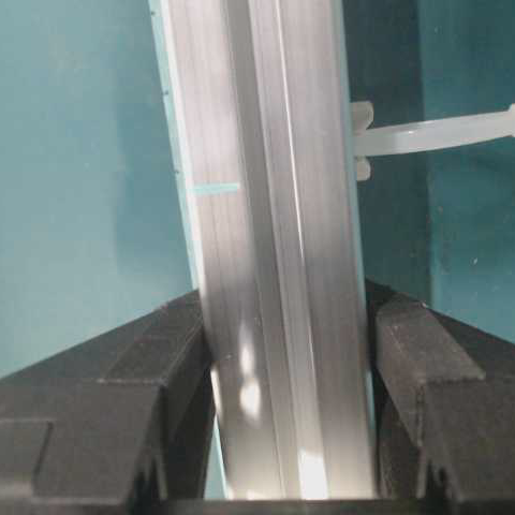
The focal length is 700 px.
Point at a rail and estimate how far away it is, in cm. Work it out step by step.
Pixel: (266, 216)
Endpoints: (194, 255), (358, 242)
Span in the image = sqrt((358 - 194)^2 + (255 - 242)^2) = 165 px
True span ≈ 2.8 cm
Depth = focal length * true span / span in the image = 700 * 2.8 / 165 = 11.9 cm
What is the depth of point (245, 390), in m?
0.12
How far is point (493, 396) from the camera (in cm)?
8.4
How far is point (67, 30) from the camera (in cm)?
16.0
